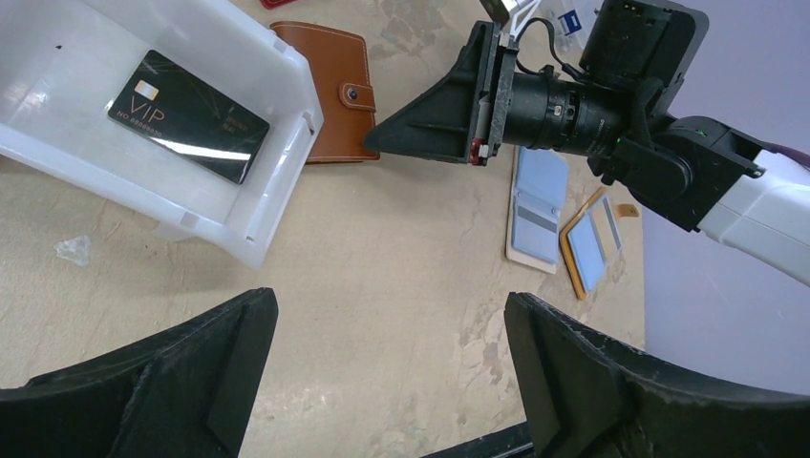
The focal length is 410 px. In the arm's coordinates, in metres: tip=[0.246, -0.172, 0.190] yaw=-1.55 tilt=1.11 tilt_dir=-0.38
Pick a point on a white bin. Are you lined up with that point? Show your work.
White bin: pixel (143, 196)
Spot straight below the gripper: (238, 292)
Offset right in the image ~ -0.067 m
Offset up in the image ~ 0.049 m
Image right, in the arm's axes = (cos(yaw), sin(yaw)) = (cos(-1.55), sin(-1.55)) = (0.021, -1.000)
Image up, in the arm's axes = (-sin(yaw), cos(yaw)) = (1.000, 0.021)
Move = offset right * image right + offset up * image up = -0.067 * (0.021, -1.000) + 0.049 * (1.000, 0.021) = (0.048, 0.068) m
New position = tip + move = (0.246, -0.172) + (0.048, 0.068) = (0.294, -0.104) m
Length of the move = sqrt(0.048**2 + 0.068**2) = 0.083 m
Lined up (within 0.02 m)? 0.083 >= 0.02, so no
